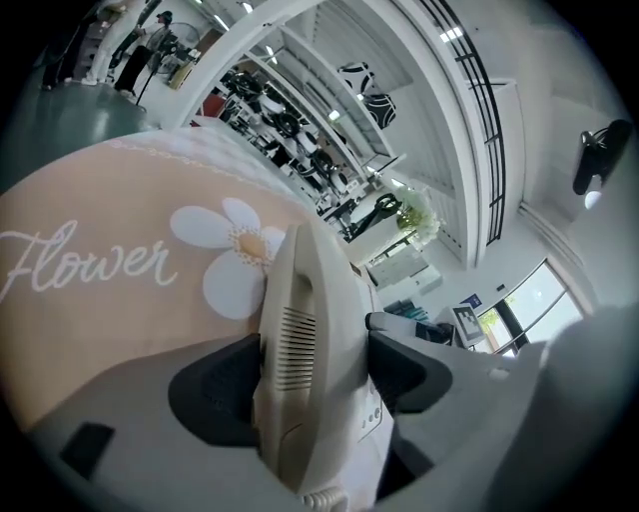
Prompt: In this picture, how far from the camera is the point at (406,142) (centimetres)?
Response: 231 cm

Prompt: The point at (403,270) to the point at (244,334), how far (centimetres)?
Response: 402 cm

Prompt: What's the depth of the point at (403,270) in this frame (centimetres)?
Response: 345 cm

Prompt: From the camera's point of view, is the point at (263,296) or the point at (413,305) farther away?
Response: the point at (413,305)

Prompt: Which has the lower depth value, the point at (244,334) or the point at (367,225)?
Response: the point at (244,334)

